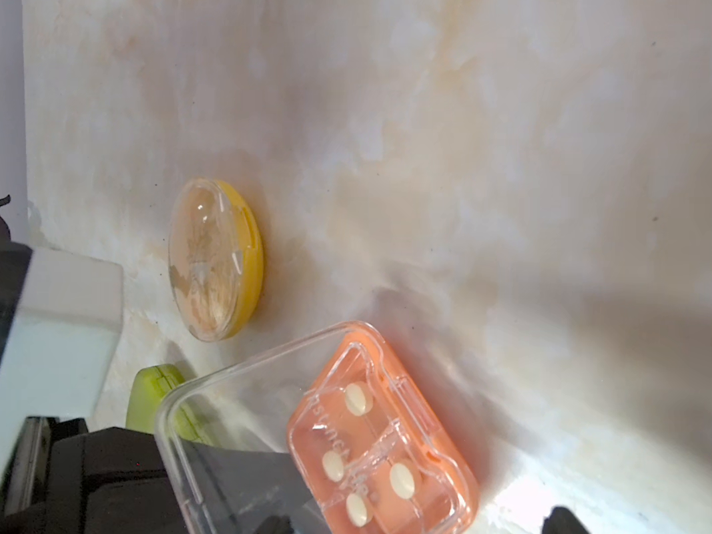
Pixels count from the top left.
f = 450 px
Going straight from the surface at [590, 431] to the yellow round pillbox near [217, 259] covers 18 cm.
Of the surface at [527, 175] and the yellow round pillbox near [217, 259], the one nearer the lens is the surface at [527, 175].
The estimated distance from the surface at [442, 368] to the surface at [172, 134] is 23 cm.
The z-distance from the camera to the surface at [442, 368] is 15 cm.
